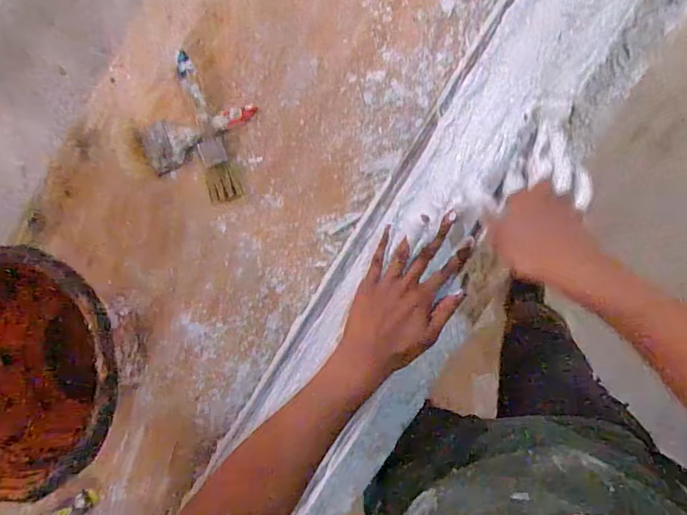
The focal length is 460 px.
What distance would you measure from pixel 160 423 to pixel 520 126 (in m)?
0.594

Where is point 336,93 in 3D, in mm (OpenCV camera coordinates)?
(-9, -212, 592)

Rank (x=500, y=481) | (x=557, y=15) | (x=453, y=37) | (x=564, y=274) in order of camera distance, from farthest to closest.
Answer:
(x=564, y=274), (x=453, y=37), (x=557, y=15), (x=500, y=481)

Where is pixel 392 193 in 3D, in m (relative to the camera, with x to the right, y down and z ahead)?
(0.056, -0.074, 0.530)

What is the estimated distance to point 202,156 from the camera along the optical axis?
0.601m

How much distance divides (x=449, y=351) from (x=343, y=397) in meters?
0.174

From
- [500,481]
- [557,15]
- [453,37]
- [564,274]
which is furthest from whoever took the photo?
[564,274]

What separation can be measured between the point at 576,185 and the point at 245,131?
400 millimetres

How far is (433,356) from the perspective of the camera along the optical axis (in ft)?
1.876

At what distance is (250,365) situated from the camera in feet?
1.977

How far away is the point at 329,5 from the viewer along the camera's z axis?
59.3cm

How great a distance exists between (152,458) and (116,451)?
0.048 metres

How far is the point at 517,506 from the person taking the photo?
344 mm

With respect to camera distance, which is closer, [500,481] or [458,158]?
[500,481]

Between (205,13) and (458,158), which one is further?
(205,13)

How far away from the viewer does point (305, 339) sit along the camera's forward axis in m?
0.548

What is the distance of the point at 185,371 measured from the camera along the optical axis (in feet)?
2.042

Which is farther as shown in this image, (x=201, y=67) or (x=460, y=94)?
(x=201, y=67)

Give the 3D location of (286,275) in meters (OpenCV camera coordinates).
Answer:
(-0.073, 0.024, 0.597)

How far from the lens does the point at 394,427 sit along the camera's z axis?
0.577 m

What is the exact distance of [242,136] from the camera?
0.602 meters

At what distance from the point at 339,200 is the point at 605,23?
0.352 m

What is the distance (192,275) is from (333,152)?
24.9 cm
